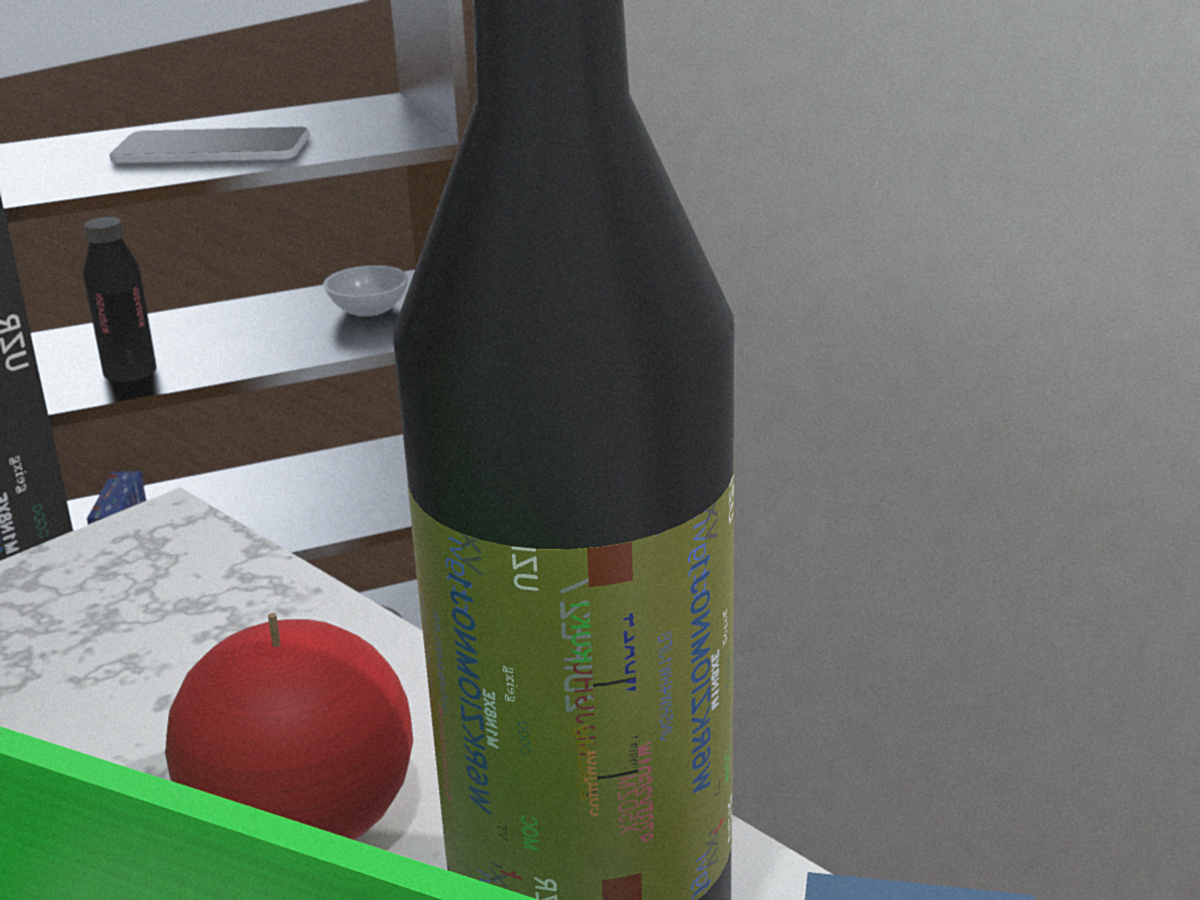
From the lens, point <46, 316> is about 303.5 centimeters away.
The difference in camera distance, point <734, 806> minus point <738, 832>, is 39.6 centimeters.
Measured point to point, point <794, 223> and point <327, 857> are 45.8 centimeters apart.
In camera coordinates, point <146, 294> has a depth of 312.1 centimeters.
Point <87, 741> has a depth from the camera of 52.6 centimeters.
